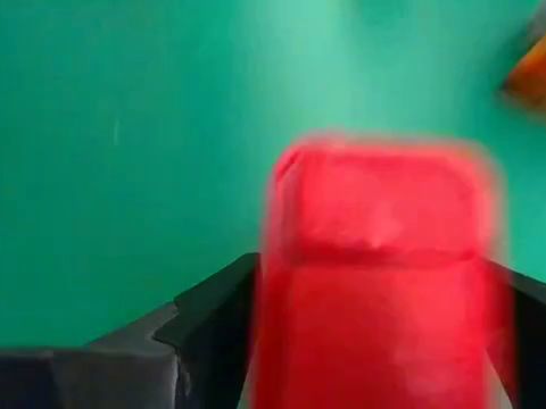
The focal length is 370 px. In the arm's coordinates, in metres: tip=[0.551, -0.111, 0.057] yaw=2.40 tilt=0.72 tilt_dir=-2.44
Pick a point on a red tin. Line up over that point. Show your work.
Red tin: pixel (380, 267)
Spot straight below the gripper: (366, 269)
Gap right in the picture ~ -0.004 m
Gap up in the picture ~ -0.006 m
Picture right, in the arm's axes = (cos(yaw), sin(yaw)) = (cos(2.40), sin(2.40)) = (-0.737, 0.675)
Picture up, in the arm's axes = (-sin(yaw), cos(yaw)) = (-0.675, -0.737)
Move = gap right * picture right + gap up * picture up = -0.004 * (-0.737, 0.675) + (-0.006) * (-0.675, -0.737) = (0.007, 0.002) m
Target = tip + move = (0.551, -0.111) + (0.007, 0.002) = (0.558, -0.109) m
Length of the move = sqrt(0.007**2 + 0.002**2) = 0.007 m
Lined up before moving (within 0.02 m)? 0.007 < 0.02, so yes
